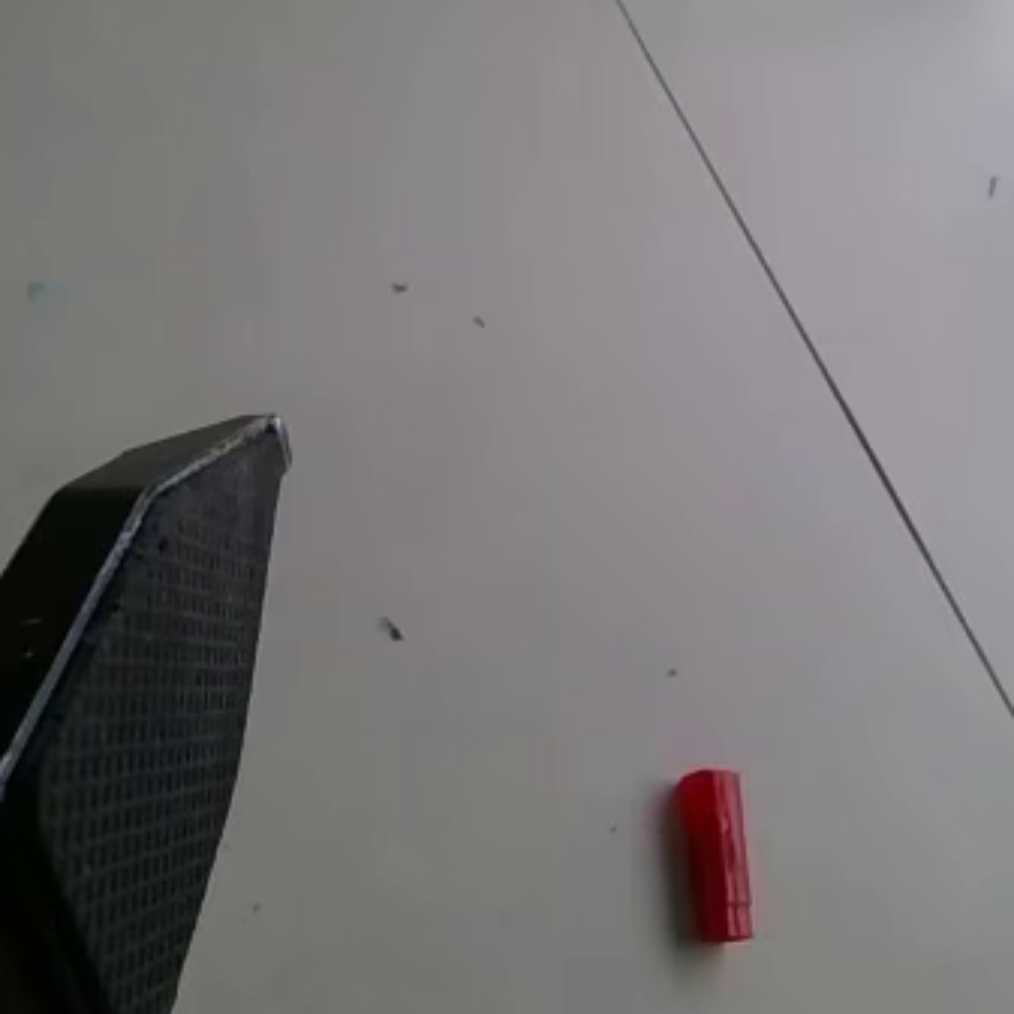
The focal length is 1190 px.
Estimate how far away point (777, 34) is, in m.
0.378
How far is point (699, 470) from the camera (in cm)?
25.8
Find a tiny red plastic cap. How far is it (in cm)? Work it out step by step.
Position in the image: (708, 804)
Endpoints: (706, 770), (723, 944)
Size in pixels = √((723 − 706)² + (944 − 770)²) = 175 px
Real size ≈ 2.9 cm
Distance from the camera = focal length × real size ÷ size in pixels = 1190 × 2.9 ÷ 175 = 19.7 cm
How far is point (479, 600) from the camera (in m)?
0.212
